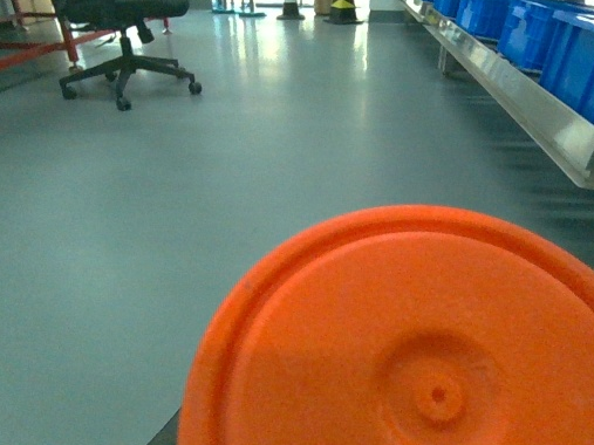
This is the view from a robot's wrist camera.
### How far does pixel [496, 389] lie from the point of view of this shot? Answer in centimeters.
The depth is 7.9cm.

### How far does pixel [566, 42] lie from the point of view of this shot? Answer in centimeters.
The depth is 96.1cm.

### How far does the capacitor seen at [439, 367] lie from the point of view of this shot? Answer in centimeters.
The depth is 8.1cm.

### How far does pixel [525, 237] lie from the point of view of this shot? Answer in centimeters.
The depth is 8.4cm.

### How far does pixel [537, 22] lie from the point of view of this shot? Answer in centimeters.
The depth is 117.3cm.

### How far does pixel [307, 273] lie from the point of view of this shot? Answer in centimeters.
The depth is 8.8cm.

